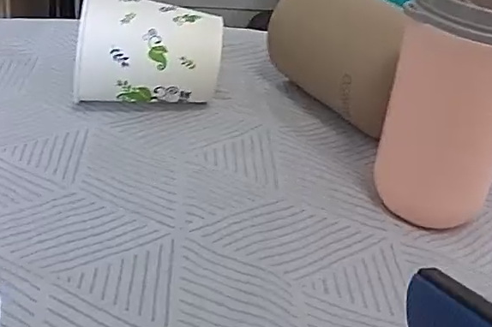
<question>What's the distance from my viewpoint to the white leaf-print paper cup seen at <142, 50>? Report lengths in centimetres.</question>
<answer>34.6</answer>
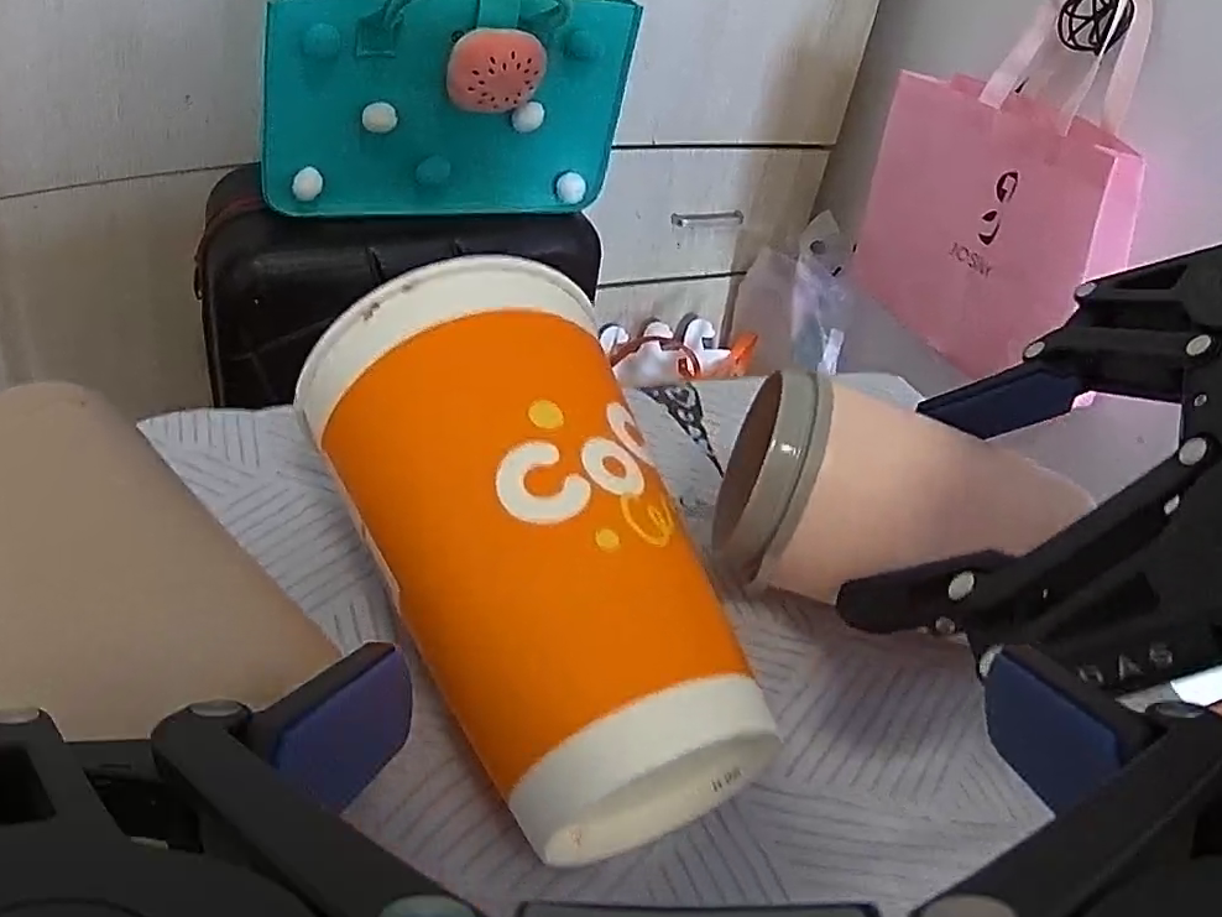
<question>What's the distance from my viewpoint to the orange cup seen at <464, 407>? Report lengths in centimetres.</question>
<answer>20.4</answer>
